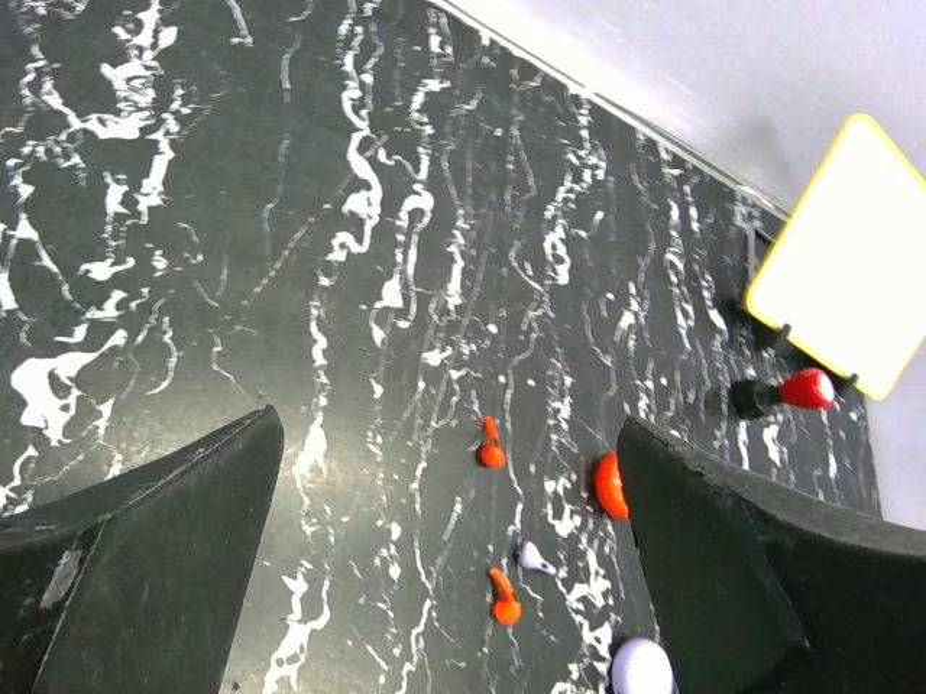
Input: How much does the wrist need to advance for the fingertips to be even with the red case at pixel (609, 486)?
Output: 0.107 m
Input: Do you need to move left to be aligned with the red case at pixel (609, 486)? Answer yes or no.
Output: No
